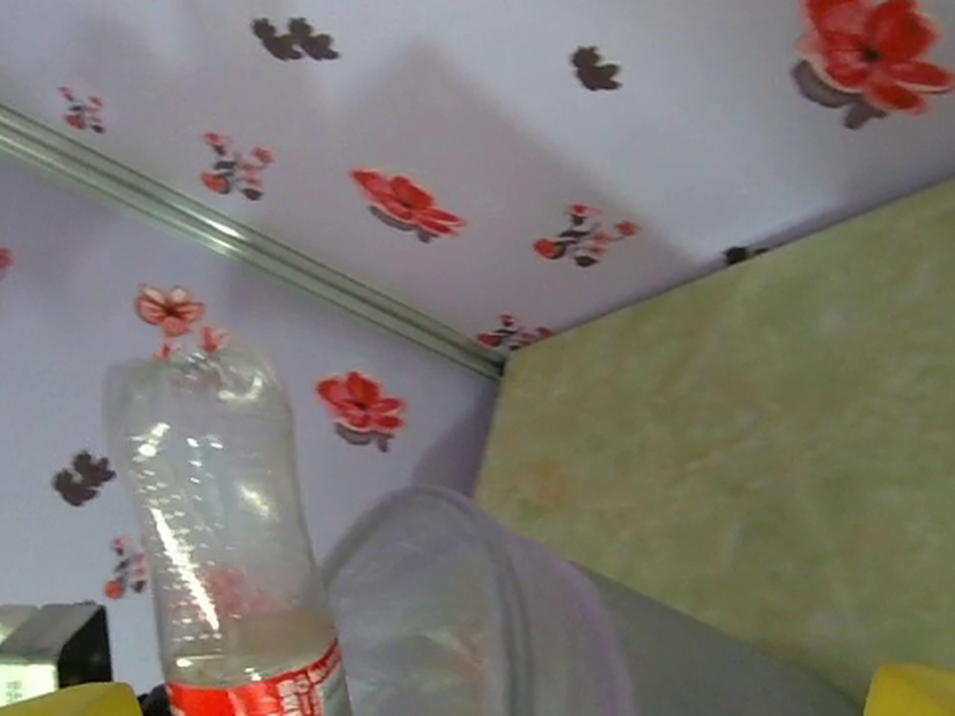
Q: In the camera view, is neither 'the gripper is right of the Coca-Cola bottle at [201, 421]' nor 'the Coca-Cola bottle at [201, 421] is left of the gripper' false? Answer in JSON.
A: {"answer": "yes"}
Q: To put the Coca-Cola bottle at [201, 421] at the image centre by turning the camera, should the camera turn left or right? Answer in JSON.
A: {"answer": "left"}
